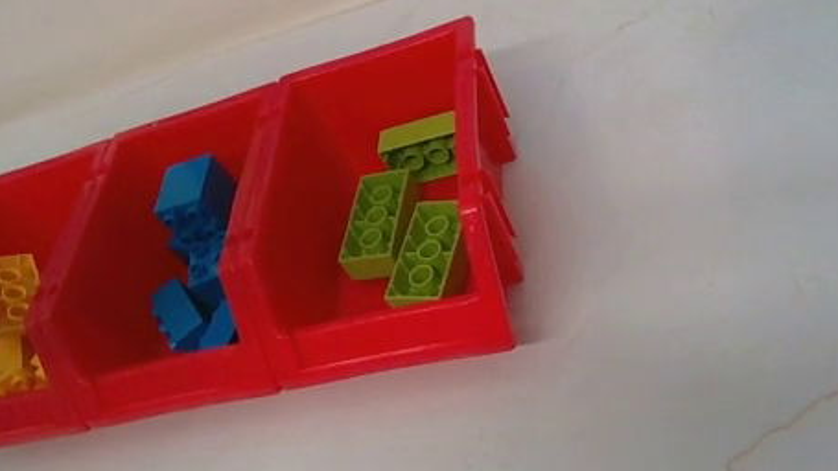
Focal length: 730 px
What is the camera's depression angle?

43°

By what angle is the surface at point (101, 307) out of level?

88°

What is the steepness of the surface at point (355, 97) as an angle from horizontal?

84°

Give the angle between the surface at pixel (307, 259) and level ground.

88°

